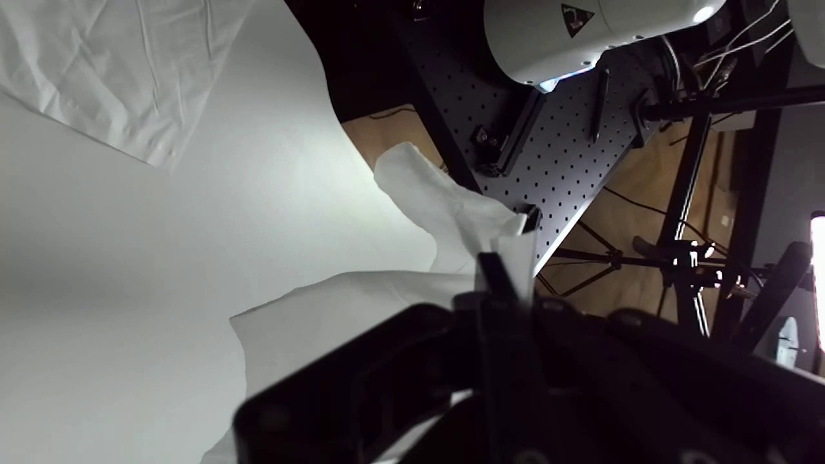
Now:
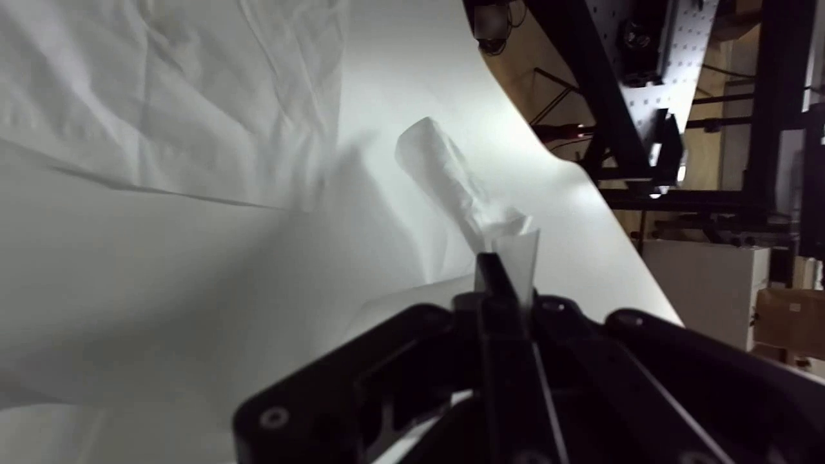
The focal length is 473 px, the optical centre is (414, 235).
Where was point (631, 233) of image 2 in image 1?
hidden
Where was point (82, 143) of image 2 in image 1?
[20, 83]
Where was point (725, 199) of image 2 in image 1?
hidden
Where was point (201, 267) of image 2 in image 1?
[67, 170]
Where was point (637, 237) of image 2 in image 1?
hidden
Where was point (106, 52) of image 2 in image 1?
[51, 47]
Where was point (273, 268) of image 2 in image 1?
[116, 190]
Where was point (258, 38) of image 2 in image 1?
[150, 63]
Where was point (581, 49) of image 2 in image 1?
[438, 137]
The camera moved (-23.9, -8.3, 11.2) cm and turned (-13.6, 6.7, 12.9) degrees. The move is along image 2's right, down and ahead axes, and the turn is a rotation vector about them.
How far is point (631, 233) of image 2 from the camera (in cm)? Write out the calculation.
In image 1: hidden, so can't triangulate
Estimated depth ~ 258.7 cm
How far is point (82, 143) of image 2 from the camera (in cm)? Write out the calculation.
In image 1: (20, 83)
Lens distortion: small
Without the rotation = (20, 83) rotated by (13.6, -6.7, -12.9) degrees = (-176, 44)
Shift in x = -176 - 82 = -258 px
Pixels from centre = -176 - 414 = -590 px
Depth = (focal length * move right - pixels from centre * move ahead) / shift = (473 * (-23.9) - (-590) * 11.2) / (-258) = (-11304.7 - (-6608)) / (-258) = -4696.7 / (-258) = 18.2 cm
